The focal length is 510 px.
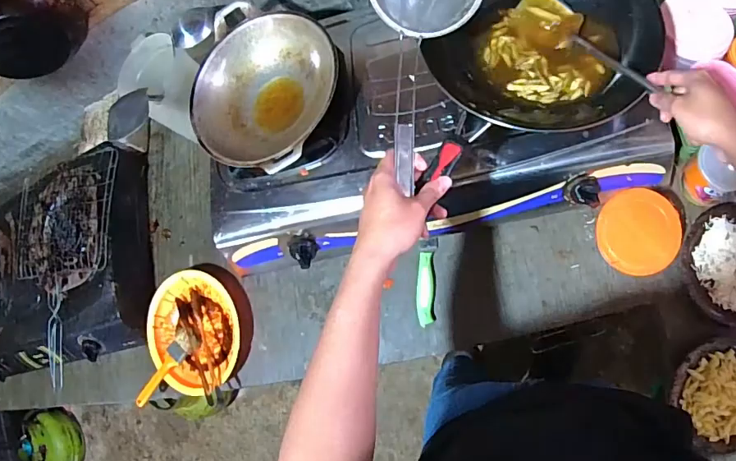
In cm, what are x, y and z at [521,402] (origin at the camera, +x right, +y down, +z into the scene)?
(17.6, 20.7, 55.8)

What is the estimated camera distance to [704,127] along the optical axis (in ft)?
1.24

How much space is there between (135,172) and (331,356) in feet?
2.33

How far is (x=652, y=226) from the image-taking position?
61.4 centimetres

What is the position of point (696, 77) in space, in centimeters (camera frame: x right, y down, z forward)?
(31.2, -15.5, 40.0)

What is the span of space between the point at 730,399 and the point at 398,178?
584 mm

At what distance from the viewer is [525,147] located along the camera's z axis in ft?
2.13

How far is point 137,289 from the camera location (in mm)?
845

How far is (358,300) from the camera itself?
0.45 metres

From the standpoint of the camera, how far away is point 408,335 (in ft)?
2.47

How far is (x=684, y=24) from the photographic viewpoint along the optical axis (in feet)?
2.03

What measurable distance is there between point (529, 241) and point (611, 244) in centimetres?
13.4

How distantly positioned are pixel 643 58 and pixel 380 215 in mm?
375

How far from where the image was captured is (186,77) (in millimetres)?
742

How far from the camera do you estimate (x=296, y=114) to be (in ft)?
2.45

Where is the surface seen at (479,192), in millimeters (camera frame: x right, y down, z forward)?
(154, -53, 690)
